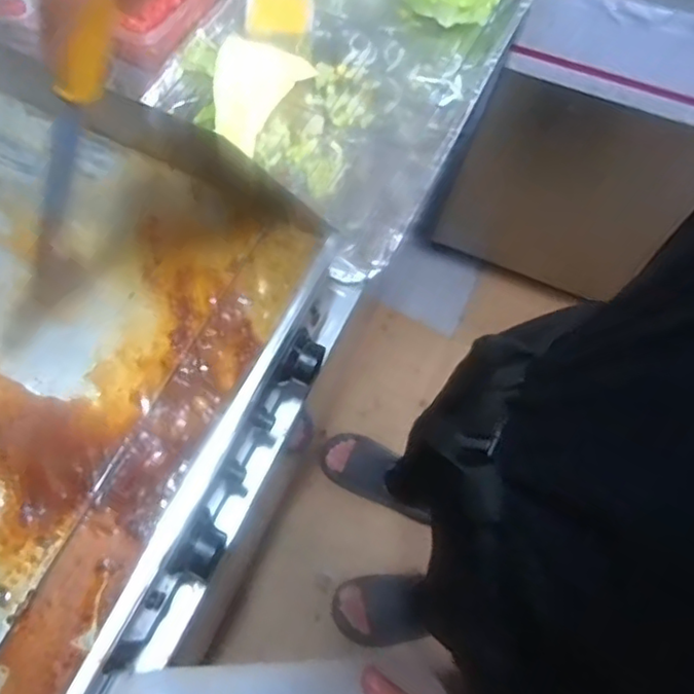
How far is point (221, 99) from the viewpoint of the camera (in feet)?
2.549

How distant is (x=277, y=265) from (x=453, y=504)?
0.786 feet

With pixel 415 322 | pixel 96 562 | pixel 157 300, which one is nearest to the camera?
pixel 96 562

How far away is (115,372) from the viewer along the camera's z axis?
0.516 metres

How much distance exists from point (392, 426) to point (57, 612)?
3.521 ft

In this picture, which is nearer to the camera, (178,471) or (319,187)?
(178,471)

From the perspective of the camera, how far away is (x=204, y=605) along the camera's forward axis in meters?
1.182

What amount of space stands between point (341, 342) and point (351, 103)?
708 millimetres

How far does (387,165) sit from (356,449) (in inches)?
28.89

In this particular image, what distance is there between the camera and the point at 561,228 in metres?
1.451

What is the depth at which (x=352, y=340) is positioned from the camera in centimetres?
149.2

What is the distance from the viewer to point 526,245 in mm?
1501

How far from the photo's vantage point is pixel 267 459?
0.651 meters

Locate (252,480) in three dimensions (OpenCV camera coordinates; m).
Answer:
(-0.093, 0.126, 0.639)

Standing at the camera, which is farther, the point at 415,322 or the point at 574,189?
the point at 415,322

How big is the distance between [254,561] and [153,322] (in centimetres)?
85.5

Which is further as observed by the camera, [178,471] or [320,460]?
[320,460]

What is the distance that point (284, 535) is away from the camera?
4.306ft

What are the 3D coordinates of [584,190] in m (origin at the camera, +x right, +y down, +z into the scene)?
(0.479, -0.324, 1.363)

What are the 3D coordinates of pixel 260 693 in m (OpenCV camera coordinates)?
(-0.047, 0.177, 0.359)

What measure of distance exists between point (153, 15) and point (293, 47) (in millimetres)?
205

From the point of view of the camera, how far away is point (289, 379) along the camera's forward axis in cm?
59.2

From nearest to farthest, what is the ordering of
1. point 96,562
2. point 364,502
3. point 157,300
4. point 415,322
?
1. point 96,562
2. point 157,300
3. point 364,502
4. point 415,322
